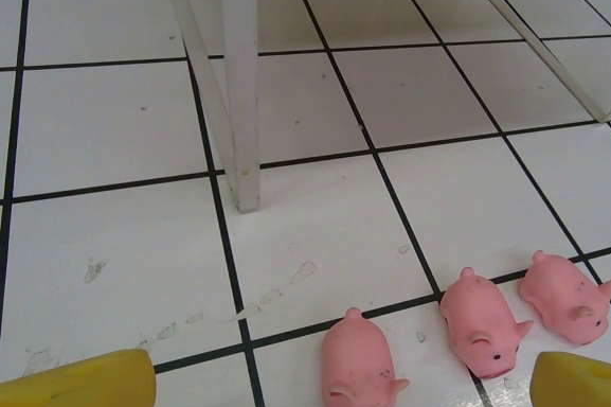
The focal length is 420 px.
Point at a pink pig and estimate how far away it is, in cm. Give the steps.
Position in the image: (361, 386)
Endpoints: (322, 394), (391, 357)
Span in pixels = √((391 − 322)² + (394 − 357)²) = 78 px
Physical span ≈ 3.2 cm
Distance from the camera = focal length × physical span ÷ span in pixels = 420 × 3.2 ÷ 78 = 17.2 cm
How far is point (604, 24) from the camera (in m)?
0.408
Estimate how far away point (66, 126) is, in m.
0.237
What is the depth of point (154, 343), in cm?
18.3
